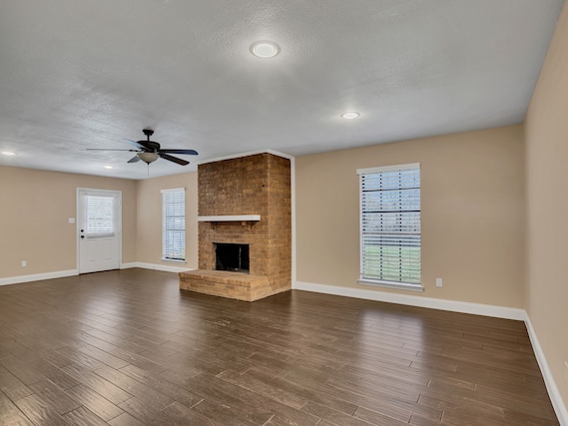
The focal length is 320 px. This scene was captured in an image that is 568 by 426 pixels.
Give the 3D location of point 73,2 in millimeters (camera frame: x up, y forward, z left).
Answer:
(1177, 1763, 1177)

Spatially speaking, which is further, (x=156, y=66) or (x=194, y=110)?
(x=194, y=110)

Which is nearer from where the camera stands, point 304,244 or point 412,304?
point 412,304

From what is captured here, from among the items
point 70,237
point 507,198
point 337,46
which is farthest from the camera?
point 70,237

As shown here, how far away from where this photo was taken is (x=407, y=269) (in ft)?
15.8

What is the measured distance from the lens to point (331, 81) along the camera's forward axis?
9.14ft

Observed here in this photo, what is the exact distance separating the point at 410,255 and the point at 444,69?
2.93 m

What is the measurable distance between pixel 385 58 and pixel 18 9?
237cm

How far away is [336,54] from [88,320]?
168 inches

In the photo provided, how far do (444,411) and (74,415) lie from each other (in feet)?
8.22

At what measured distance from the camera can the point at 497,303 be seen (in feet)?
13.6

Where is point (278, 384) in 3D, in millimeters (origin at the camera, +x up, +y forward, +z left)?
(-1355, 2508, 49)

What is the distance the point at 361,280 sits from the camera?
5159mm

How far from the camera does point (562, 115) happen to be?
6.56 ft

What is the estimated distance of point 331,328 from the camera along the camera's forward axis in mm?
3753

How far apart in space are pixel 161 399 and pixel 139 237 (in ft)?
23.7

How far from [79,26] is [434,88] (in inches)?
111

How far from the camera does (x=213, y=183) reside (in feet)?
20.2

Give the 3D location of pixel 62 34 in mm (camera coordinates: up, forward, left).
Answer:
(1161, 2050, 1440)

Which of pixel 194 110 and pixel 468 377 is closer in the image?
pixel 468 377

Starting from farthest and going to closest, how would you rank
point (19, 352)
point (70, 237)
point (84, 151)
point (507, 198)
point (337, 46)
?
point (70, 237), point (84, 151), point (507, 198), point (19, 352), point (337, 46)

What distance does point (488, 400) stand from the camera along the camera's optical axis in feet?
7.55

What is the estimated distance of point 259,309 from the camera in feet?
15.0
